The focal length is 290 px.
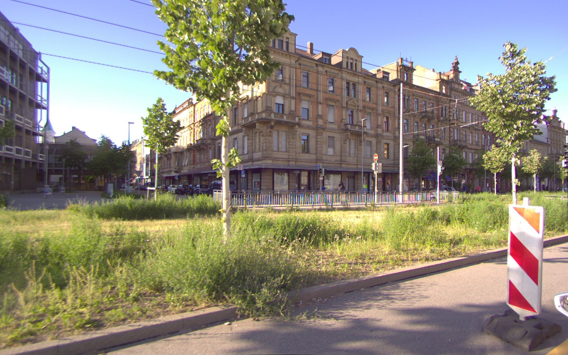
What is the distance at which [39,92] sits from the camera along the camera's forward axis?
42.6m

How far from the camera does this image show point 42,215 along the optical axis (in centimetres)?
1129

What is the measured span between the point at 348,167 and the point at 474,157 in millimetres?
28828

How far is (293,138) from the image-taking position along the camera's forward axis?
34.7 m

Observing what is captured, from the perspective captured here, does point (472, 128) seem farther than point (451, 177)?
Yes

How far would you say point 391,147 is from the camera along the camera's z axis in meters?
44.8

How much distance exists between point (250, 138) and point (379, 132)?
19.7m

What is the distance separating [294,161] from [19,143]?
123 feet

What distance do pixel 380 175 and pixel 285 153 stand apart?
16494 mm

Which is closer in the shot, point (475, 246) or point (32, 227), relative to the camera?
point (475, 246)

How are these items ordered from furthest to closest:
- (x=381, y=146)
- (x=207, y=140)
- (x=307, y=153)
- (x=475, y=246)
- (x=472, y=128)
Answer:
(x=472, y=128) → (x=207, y=140) → (x=381, y=146) → (x=307, y=153) → (x=475, y=246)

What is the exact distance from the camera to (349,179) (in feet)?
133

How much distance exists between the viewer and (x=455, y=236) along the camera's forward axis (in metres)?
7.46

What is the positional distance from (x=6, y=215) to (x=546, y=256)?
16.1m

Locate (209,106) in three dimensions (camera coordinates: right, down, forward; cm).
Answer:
(-125, -114, 470)

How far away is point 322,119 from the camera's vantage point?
1478 inches

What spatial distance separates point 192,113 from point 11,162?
84.9 feet

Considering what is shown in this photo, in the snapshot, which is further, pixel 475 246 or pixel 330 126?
pixel 330 126

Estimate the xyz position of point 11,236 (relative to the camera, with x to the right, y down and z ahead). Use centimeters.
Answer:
(-482, 97, 511)

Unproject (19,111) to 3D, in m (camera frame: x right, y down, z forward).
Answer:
(-36.25, -8.89, 39.68)

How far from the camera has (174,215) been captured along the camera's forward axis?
12.6 metres

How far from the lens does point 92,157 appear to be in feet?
169

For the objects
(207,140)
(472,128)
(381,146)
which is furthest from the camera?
(472,128)
